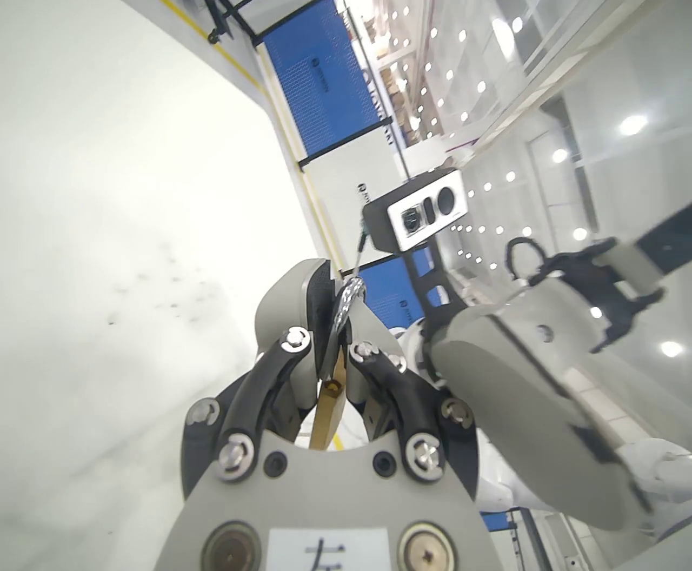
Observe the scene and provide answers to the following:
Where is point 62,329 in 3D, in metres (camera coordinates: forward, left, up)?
(0.141, 0.161, -0.026)

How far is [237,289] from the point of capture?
0.31m

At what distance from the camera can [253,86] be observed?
8.274ft

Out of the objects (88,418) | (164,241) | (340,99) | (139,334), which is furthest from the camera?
(340,99)

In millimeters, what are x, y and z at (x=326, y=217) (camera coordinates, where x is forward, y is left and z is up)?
(3323, 117, 879)

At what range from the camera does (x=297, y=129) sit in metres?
3.01

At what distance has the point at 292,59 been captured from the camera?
2.81 m

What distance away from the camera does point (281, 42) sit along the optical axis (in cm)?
278.6

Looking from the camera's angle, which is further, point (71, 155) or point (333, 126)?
point (333, 126)

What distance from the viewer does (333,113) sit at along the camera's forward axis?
2871mm

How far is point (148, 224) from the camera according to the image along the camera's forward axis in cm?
21.5

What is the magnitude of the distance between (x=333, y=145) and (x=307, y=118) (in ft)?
1.44

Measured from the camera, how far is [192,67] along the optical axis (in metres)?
0.33

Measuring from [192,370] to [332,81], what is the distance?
3462 millimetres

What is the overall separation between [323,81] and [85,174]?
11.215 feet

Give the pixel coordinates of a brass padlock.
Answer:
[330,408]

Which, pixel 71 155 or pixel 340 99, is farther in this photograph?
pixel 340 99

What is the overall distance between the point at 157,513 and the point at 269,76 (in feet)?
12.63
